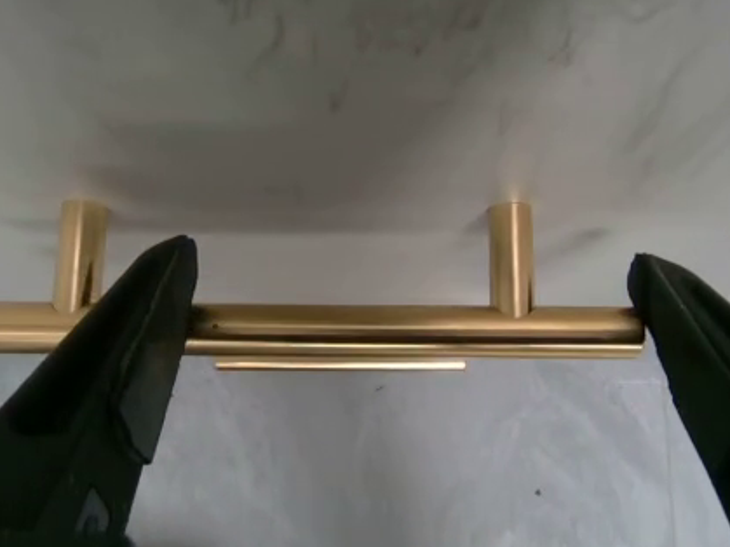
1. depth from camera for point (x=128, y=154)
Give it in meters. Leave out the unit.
0.15
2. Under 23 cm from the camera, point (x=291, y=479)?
Nope
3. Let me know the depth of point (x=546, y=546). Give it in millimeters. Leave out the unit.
522
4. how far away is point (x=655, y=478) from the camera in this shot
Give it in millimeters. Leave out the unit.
527
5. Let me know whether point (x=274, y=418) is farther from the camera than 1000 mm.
Nope
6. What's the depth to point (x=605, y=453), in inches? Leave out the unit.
21
